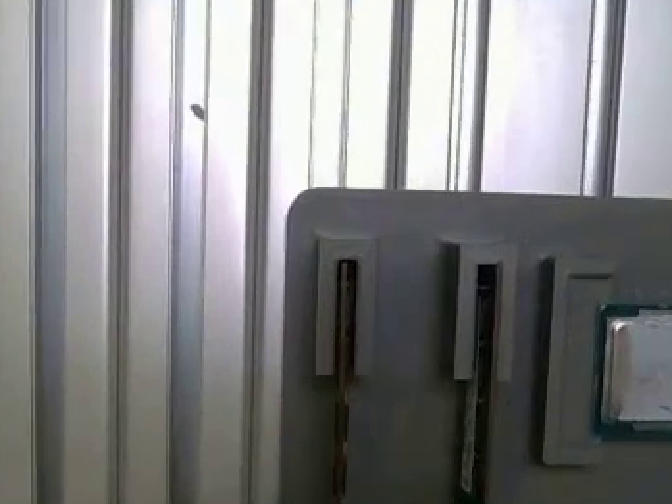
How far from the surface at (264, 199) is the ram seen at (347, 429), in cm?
roughly 7.1 centimeters

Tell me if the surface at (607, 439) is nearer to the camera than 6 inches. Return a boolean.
false

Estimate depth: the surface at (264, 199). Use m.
roughly 0.223 meters

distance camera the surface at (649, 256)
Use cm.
roughly 21.6 centimeters

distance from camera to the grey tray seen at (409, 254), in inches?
roughly 8.5 inches

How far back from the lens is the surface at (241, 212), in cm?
roughly 22.3 centimeters

